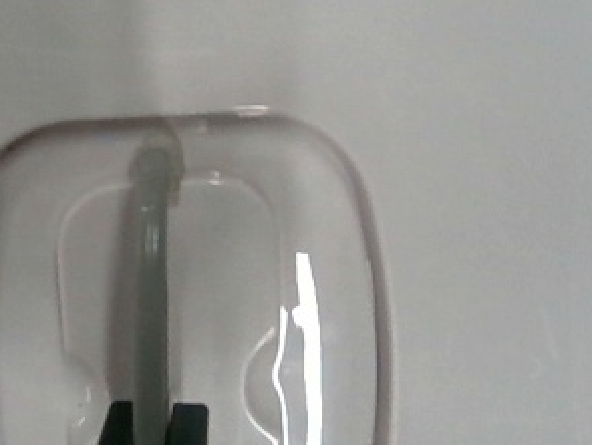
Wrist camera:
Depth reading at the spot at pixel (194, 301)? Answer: I'd estimate 0.17 m.
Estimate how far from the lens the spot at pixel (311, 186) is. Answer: Its depth is about 0.17 m.
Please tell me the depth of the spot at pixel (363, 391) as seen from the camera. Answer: About 0.18 m from the camera.
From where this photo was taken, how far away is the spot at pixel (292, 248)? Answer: 0.17 m or so.
